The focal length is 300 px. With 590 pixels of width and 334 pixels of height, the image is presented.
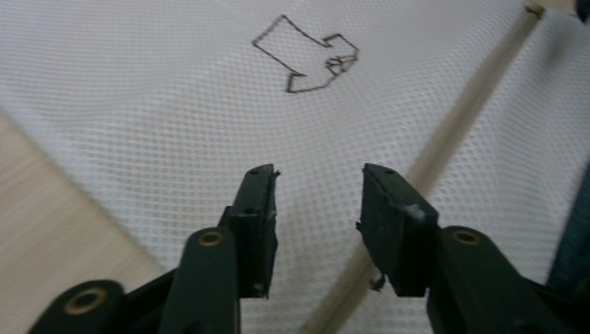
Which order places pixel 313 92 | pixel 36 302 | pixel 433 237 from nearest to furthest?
pixel 433 237 < pixel 36 302 < pixel 313 92

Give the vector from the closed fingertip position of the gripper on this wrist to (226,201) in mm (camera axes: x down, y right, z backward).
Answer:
(10, -44, -36)

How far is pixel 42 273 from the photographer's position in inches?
4.93

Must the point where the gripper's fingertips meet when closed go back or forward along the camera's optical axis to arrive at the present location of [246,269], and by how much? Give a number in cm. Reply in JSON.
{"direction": "back", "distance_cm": 3.6}

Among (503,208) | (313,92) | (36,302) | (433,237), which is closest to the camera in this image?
(433,237)

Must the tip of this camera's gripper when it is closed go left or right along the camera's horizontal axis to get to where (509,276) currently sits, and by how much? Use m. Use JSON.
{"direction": "right", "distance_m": 0.029}

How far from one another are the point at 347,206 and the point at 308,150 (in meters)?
0.040

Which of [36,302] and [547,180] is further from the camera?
[547,180]

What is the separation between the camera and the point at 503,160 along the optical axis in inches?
6.41

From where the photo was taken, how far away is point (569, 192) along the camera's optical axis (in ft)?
0.529

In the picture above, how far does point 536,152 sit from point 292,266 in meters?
0.154

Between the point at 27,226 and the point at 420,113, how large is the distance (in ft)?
0.671

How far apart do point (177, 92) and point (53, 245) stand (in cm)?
9.5

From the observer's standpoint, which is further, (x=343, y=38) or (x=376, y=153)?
(x=343, y=38)

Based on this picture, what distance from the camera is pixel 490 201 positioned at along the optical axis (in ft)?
0.498

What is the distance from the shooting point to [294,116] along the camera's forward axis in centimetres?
17.7

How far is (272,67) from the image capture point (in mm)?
191

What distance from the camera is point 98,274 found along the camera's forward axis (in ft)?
0.416

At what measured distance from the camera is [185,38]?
0.634 feet

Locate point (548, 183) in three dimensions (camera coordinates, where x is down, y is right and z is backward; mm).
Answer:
(9, 140, -163)

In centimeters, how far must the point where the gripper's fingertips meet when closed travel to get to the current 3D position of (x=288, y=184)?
4.4

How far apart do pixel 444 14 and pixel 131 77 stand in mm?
224

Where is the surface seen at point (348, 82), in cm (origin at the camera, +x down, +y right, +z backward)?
(-5.3, 3.5, -19.2)

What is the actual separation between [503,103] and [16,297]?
0.260 metres

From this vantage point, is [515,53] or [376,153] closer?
[376,153]

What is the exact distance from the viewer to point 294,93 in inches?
7.25

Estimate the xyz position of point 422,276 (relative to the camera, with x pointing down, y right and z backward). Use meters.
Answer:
(0.026, 0.030, -0.070)
